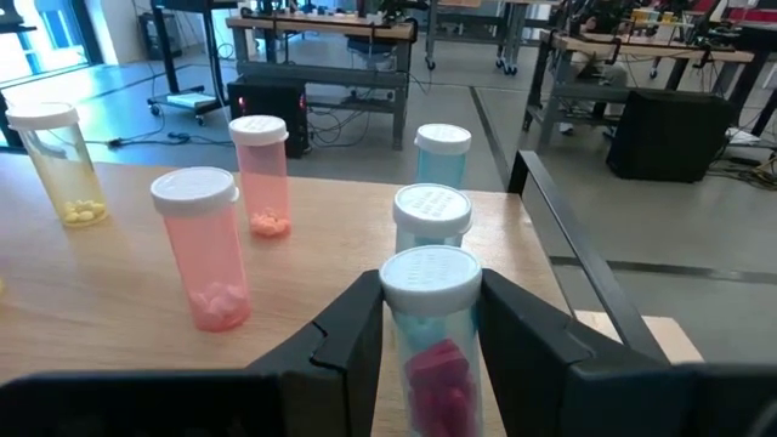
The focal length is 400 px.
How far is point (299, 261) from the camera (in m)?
0.201
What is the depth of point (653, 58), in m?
3.592
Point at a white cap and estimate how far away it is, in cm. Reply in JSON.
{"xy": [432, 273], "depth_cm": 10.1}
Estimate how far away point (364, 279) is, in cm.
10.0
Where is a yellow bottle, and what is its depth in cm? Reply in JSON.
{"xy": [44, 121], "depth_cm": 18.4}
